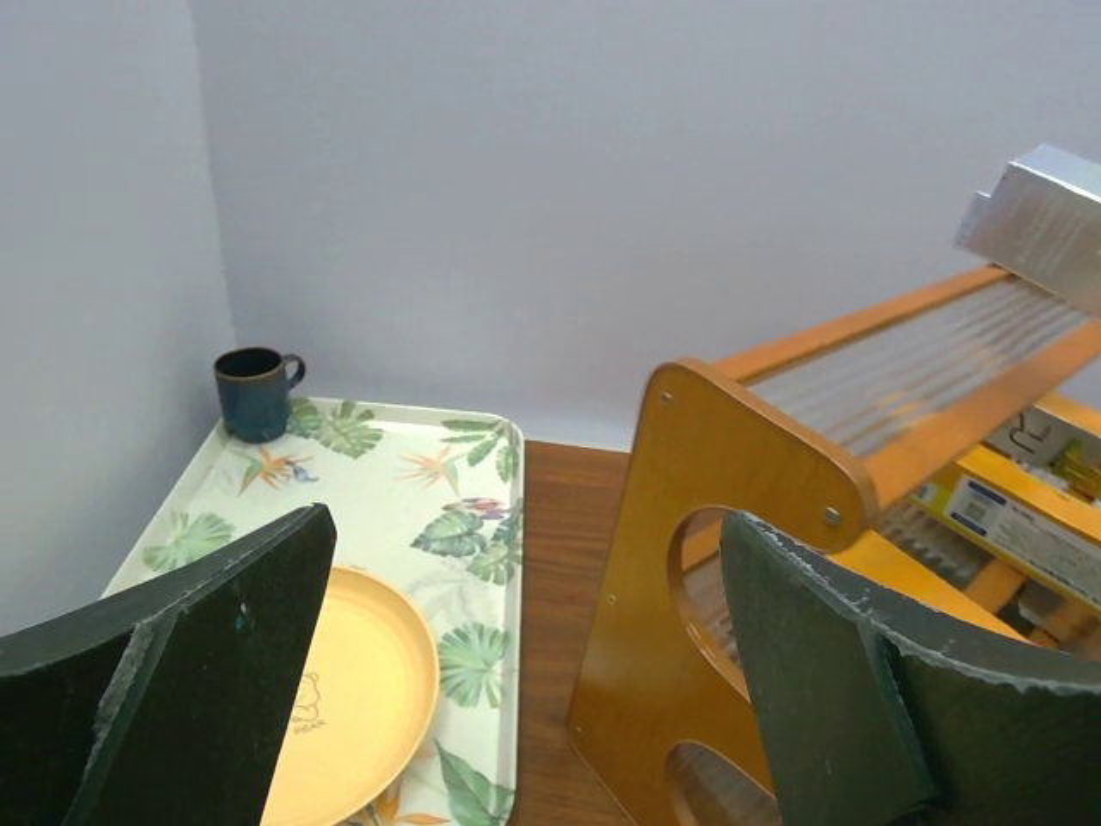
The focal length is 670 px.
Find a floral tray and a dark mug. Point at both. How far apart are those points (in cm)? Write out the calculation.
Floral tray: at (418, 482), depth ≈ 64.9 cm
Dark mug: at (250, 374), depth ≈ 66.5 cm
Gap in the image plane ≈ 20.2 cm
Depth gap = 66.5 - 64.9 = 1.6 cm
Total distance = √(gap in the image plane² + depth gap²) = √(20.2² + 1.6²) = 20.3 cm
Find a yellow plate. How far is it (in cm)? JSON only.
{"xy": [369, 692], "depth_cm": 45.6}
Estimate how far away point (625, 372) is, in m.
0.730
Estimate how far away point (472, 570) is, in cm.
56.7
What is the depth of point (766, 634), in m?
0.120
